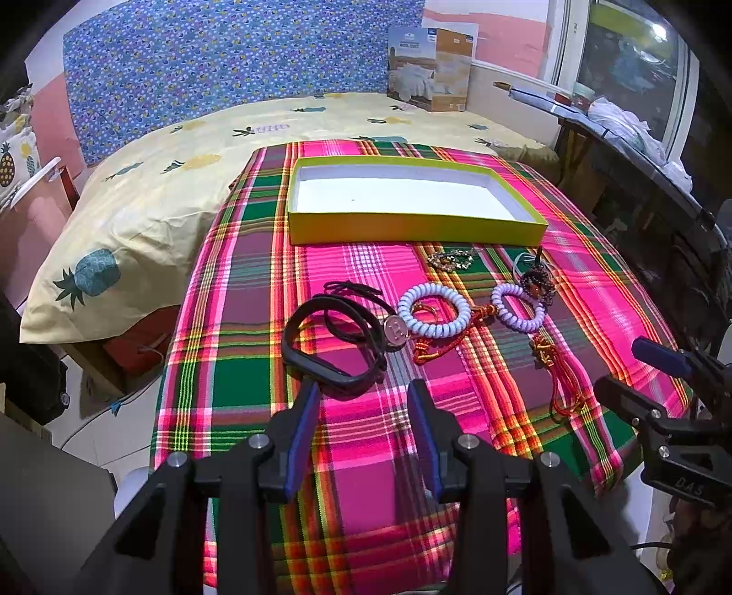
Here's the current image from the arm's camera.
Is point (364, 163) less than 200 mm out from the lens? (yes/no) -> no
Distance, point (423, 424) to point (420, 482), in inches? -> 2.6
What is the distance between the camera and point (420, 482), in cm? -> 12.9
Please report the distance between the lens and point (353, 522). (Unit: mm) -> 114
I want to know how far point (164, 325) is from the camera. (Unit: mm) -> 608
